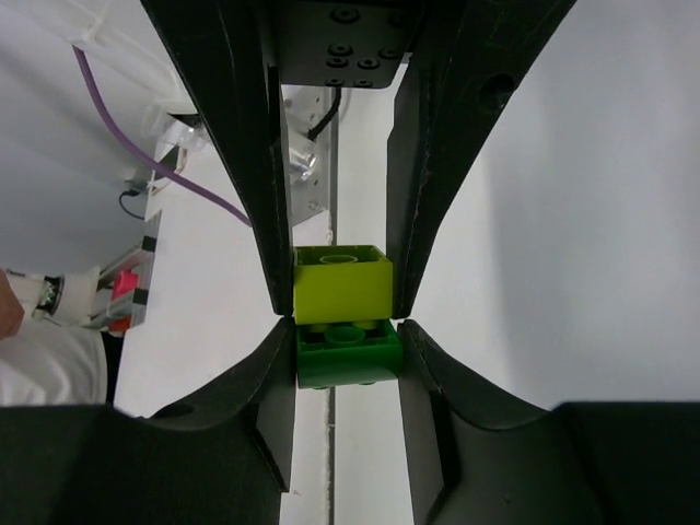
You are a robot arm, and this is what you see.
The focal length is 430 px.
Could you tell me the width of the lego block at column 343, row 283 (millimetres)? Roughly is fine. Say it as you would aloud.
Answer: Thirty-one millimetres
